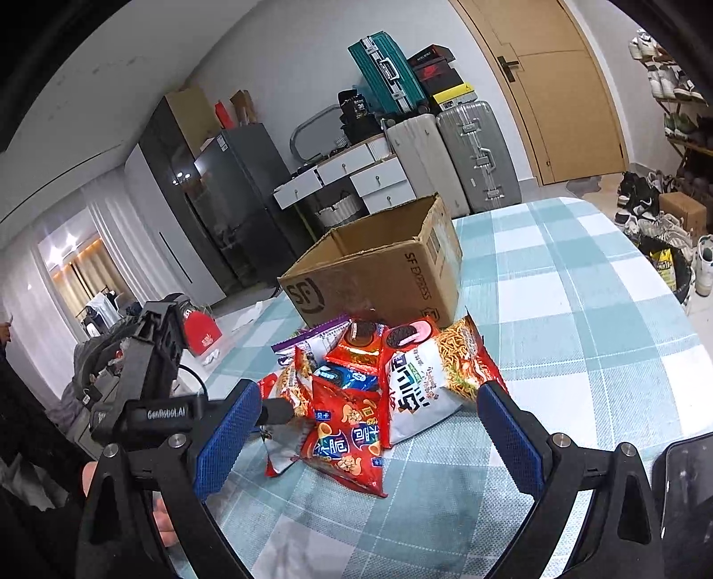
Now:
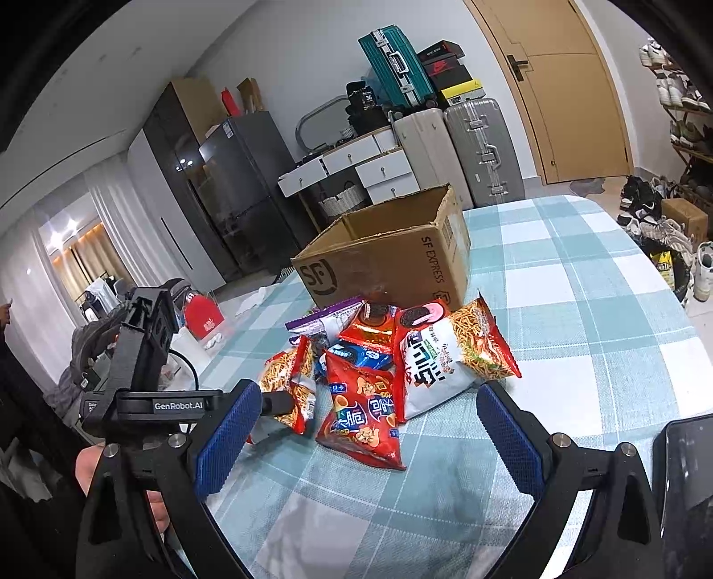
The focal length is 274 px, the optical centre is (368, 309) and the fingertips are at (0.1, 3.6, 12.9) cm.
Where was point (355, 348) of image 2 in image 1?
[342, 370]
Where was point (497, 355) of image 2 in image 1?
[485, 378]
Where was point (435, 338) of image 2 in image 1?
[419, 361]
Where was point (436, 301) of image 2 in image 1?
[424, 318]
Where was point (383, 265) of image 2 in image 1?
[369, 282]
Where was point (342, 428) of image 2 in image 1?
[324, 455]
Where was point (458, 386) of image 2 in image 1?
[444, 411]
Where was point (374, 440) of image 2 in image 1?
[356, 469]
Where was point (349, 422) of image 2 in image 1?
[332, 450]
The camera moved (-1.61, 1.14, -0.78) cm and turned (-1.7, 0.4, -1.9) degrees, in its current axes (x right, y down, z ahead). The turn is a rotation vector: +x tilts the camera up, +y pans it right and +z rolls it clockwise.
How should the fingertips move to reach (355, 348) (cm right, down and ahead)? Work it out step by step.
Match in image 1: (342, 370)
Lens distortion: small
With the camera's turn undone = (342, 370) rotated by (1.7, -0.4, 1.9) degrees = (338, 361)
Shift in x = 338 - 355 = -17 px
Pixels from centre = 338 - 368 = -30 px
Depth = (focal length * move right - pixels from centre * move ahead) / shift = (274 * (-1.61) - (-30) * (-0.78)) / (-17) = (-441.14 - 23.4) / (-17) = -464.54 / (-17) = 27.3 cm
Right of the camera = (x - centre x) * depth / focal length = (355 - 368) * 27.3 / 274 = -1.3 cm
Down from the camera = (y - centre y) * depth / focal length = (348 - 309) * 27.3 / 274 = 3.9 cm
From the fingertips = (right, down, depth) - fingertips = (-1.3, 3.9, 27.3) - (0.1, 3.6, 12.9) = (-1.4, 0.3, 14.4) cm
Would closing now pinch that exact spot? no
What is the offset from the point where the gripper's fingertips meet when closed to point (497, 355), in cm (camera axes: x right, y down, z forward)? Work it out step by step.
Match in image 1: (485, 378)
Lens distortion: too large to triangulate
Depth by eye ≈ 17.4 cm
Right of the camera ≈ 8.9 cm
Down from the camera ≈ 3.2 cm
From the fingertips = (right, down, depth) - fingertips = (8.9, 3.2, 17.4) - (0.1, 3.6, 12.9) = (8.8, -0.4, 4.5) cm
Would closing now pinch that exact spot? no
